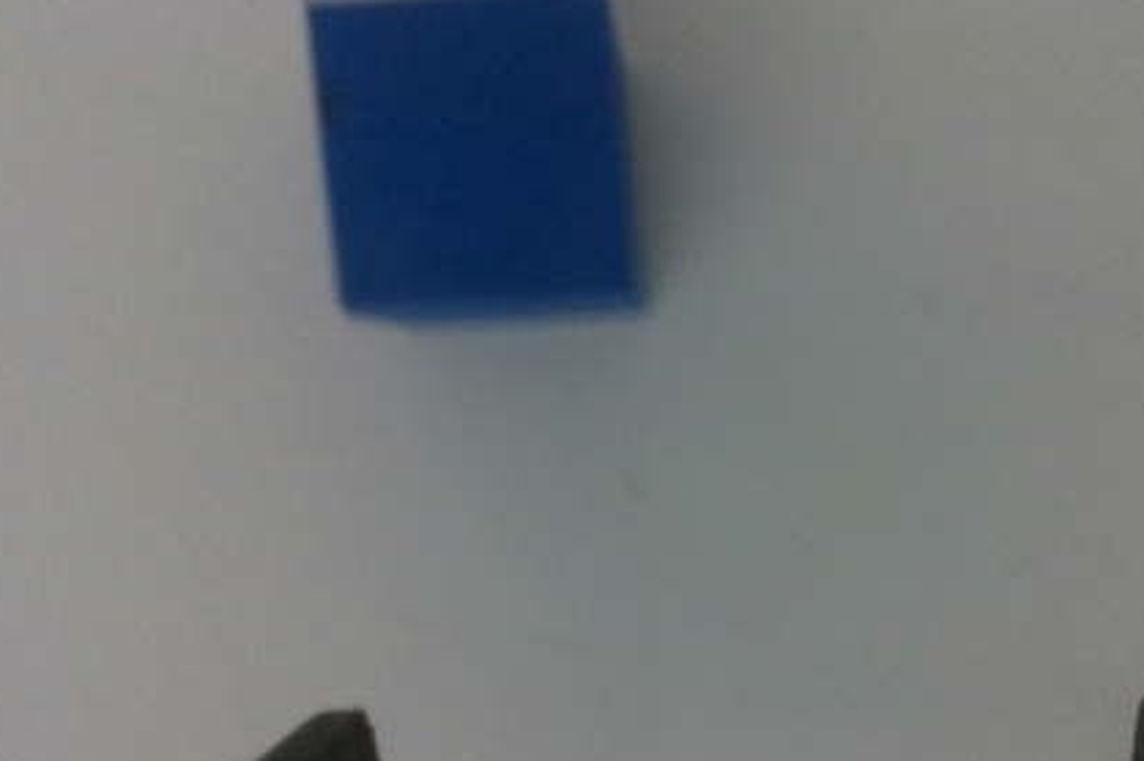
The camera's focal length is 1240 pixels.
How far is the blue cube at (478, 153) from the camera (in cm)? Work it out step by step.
Physical size ~ 5.0 cm
Edges: (324, 166), (627, 142)
Size in pixels = sqrt((627 - 324)**2 + (166 - 142)**2) = 304 px
Depth = focal length * physical size / size in pixels = 1240 * 5.0 / 304 = 20.4 cm
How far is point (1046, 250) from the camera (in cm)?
25.8
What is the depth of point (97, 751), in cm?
25.6
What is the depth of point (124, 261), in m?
0.253
